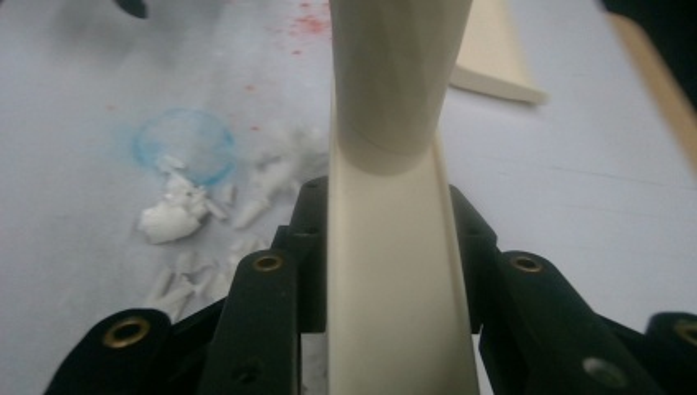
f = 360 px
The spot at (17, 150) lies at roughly 15.4 cm from the camera.
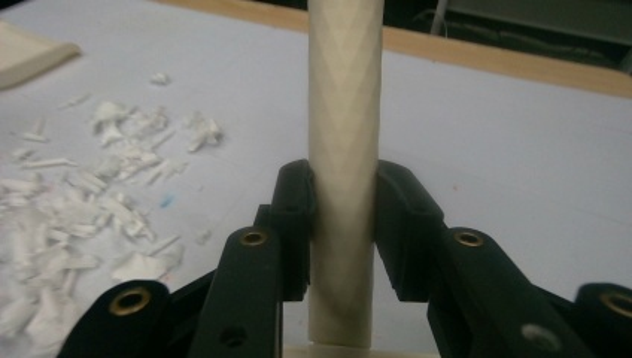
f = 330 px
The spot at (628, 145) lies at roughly 25.6 cm from the camera.
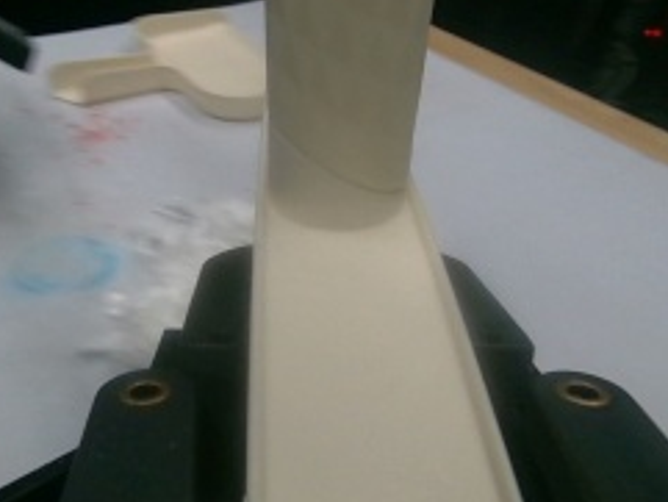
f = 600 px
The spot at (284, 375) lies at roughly 7.6 cm from the camera.
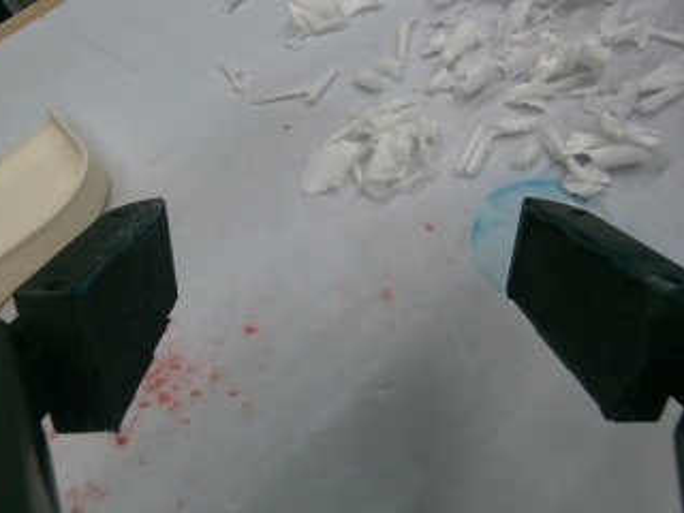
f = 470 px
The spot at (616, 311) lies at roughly 7.9 cm from the camera.
